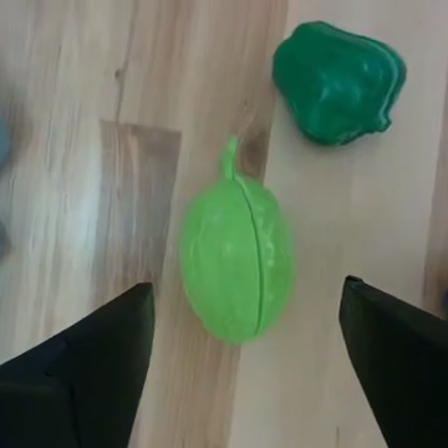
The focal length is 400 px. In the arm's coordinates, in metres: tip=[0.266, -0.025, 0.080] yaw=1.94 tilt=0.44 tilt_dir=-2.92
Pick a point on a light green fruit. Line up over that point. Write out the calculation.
Light green fruit: at (237, 260)
Where the gripper would land: (225, 288)
Error right in the image ≈ 0.004 m
Error up in the image ≈ 0.010 m
Image right, in the arm's axes = (cos(yaw), sin(yaw)) = (cos(1.94), sin(1.94)) = (-0.361, 0.933)
Image up, in the arm's axes = (-sin(yaw), cos(yaw)) = (-0.933, -0.361)
Move = error right × image right + error up × image up = 0.004 × (-0.361, 0.933) + 0.010 × (-0.933, -0.361) = (-0.011, 0.000) m
Goal = tip + move = (0.266, -0.025) + (-0.011, 0.000) = (0.255, -0.025) m
Length of the move = √((-0.011)² + 0.000²) = 0.011 m
Lined up already (within 0.02 m)? 0.011 < 0.02, so yes
